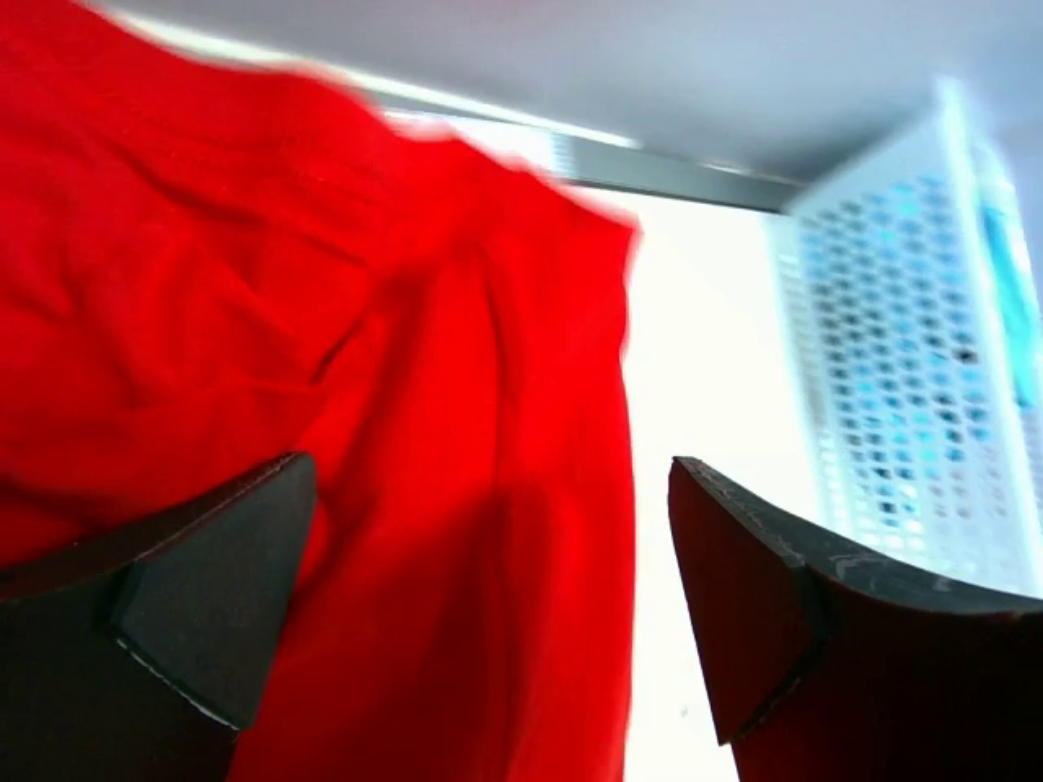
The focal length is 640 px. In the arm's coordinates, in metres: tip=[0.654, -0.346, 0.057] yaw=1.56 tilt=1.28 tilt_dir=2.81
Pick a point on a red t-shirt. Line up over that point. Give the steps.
Red t-shirt: pixel (328, 326)
Where the gripper would land: (411, 479)
Gap right in the picture ≈ -0.022 m
Gap up in the picture ≈ 0.039 m
Picture right, in the arm's axes = (cos(yaw), sin(yaw)) = (cos(1.56), sin(1.56)) = (0.011, 1.000)
Picture up, in the arm's axes = (-sin(yaw), cos(yaw)) = (-1.000, 0.011)
Move = gap right × picture right + gap up × picture up = -0.022 × (0.011, 1.000) + 0.039 × (-1.000, 0.011) = (-0.039, -0.022) m
Goal = tip + move = (0.654, -0.346) + (-0.039, -0.022) = (0.615, -0.368) m
Length of the move = √((-0.039)² + (-0.022)²) = 0.045 m
Lined up to begin with (within 0.02 m)? 0.045 ≥ 0.02, so no
